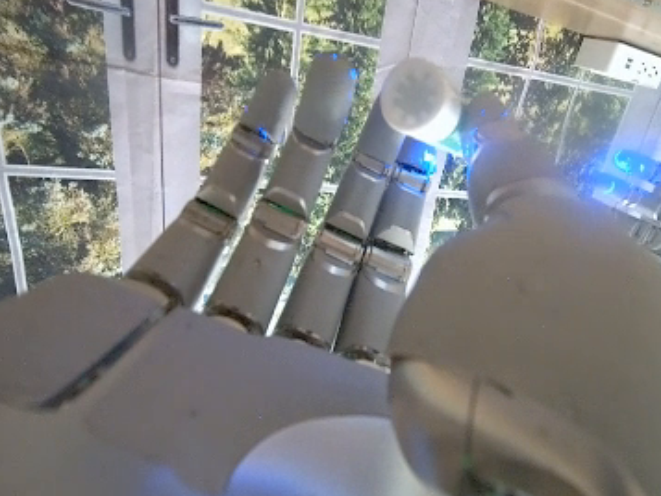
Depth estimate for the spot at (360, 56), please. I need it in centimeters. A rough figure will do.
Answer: 56 cm
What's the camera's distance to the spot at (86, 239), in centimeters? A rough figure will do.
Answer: 57 cm
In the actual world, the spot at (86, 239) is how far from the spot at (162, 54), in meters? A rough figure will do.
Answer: 0.24 m
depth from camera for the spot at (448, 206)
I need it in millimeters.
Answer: 706 mm
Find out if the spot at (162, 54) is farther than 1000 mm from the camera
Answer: Nope
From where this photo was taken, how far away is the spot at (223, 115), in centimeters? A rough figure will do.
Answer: 54 cm
